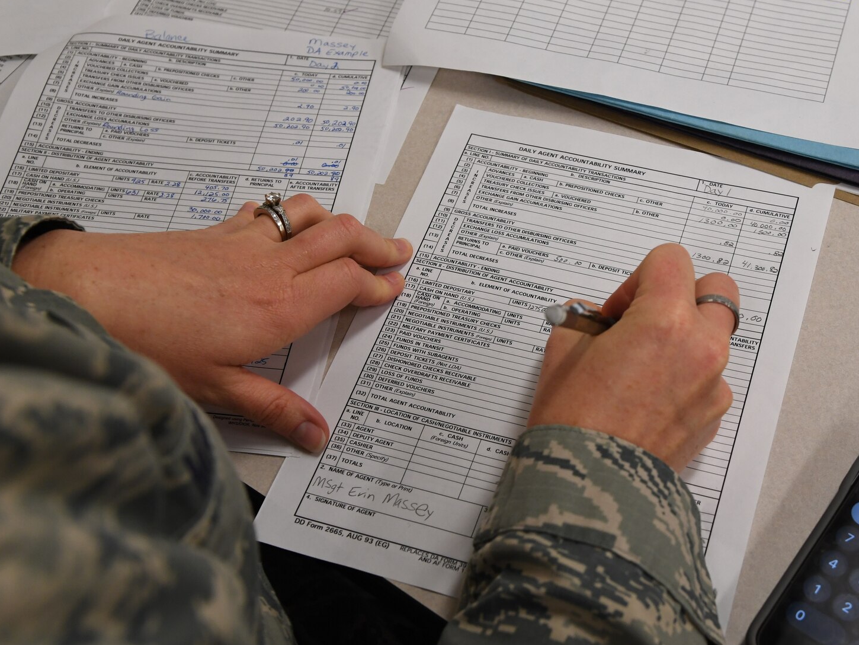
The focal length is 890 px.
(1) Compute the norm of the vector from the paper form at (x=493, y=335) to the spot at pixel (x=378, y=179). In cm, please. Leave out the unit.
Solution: 14.0
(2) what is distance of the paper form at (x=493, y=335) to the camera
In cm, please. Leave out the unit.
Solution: 48.6
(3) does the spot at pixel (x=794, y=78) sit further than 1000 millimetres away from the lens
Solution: No
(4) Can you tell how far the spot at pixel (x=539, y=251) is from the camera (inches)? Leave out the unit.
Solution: 20.0
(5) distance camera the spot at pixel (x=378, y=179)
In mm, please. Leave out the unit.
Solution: 552
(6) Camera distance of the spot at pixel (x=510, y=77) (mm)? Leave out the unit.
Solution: 570
